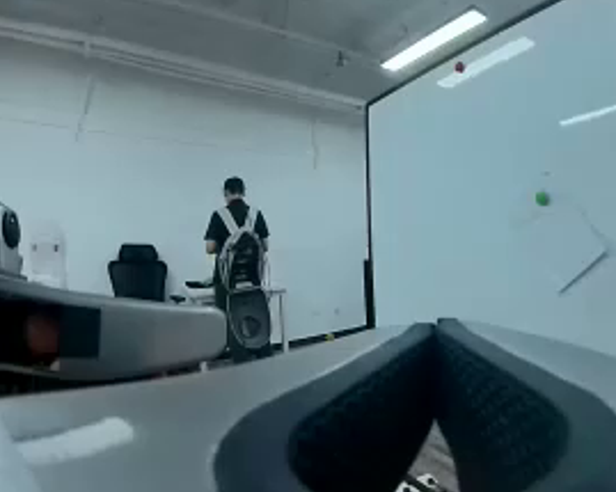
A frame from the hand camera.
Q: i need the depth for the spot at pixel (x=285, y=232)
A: 375.3 cm.
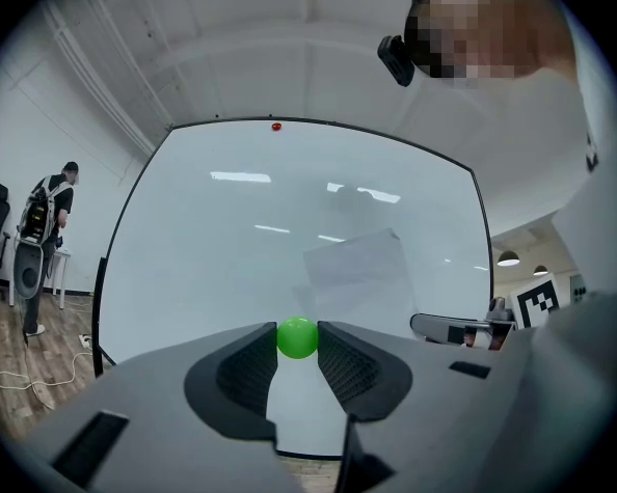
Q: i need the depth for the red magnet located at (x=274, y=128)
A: 39.0 cm.
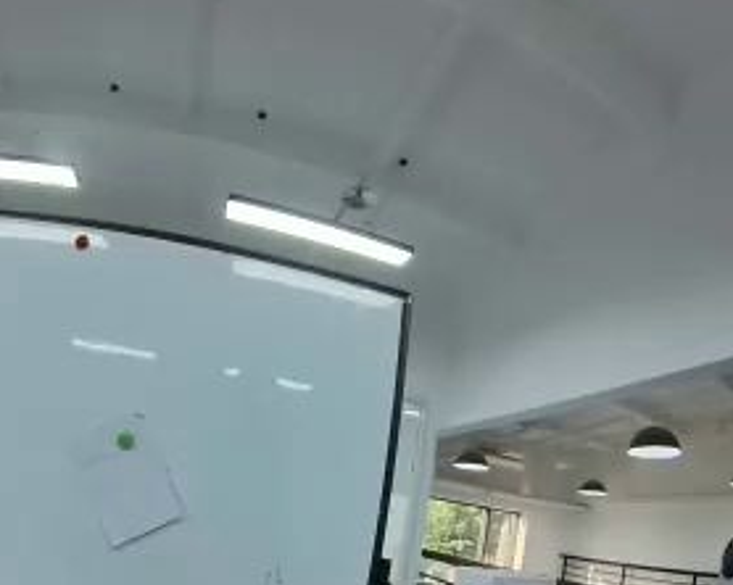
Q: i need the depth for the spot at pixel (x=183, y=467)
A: 59.5 cm.
